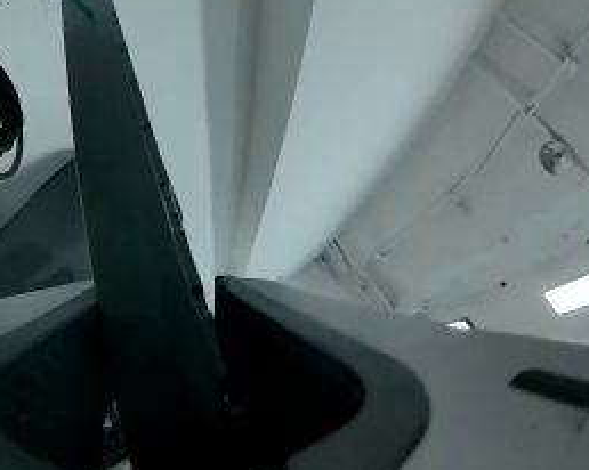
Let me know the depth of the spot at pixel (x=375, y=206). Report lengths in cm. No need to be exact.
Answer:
~113 centimeters
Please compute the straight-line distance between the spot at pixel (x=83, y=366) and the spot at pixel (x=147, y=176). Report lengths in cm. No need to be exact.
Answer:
~6 centimeters
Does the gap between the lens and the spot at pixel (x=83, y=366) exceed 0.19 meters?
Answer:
no
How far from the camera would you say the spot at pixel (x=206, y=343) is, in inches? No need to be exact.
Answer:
~4 inches
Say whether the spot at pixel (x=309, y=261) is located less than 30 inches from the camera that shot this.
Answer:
no
